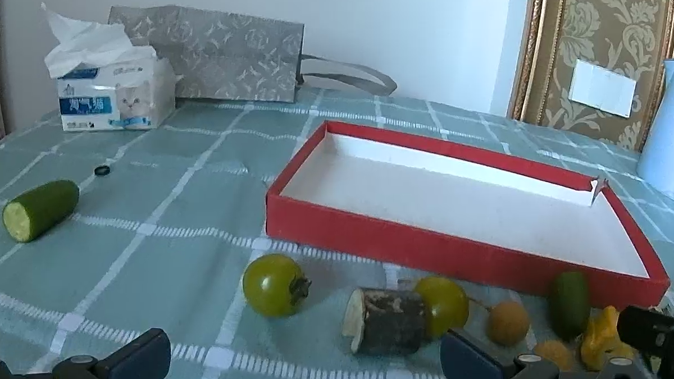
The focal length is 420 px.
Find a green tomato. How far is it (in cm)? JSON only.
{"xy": [274, 284], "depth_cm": 21.7}
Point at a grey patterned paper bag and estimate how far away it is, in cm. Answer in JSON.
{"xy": [231, 56], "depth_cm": 54.4}
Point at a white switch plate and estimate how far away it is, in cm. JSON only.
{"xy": [596, 87], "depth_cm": 68.7}
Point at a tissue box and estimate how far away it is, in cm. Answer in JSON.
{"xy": [131, 95], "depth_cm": 43.6}
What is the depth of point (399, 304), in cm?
20.1
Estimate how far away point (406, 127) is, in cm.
53.6
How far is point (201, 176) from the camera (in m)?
0.37
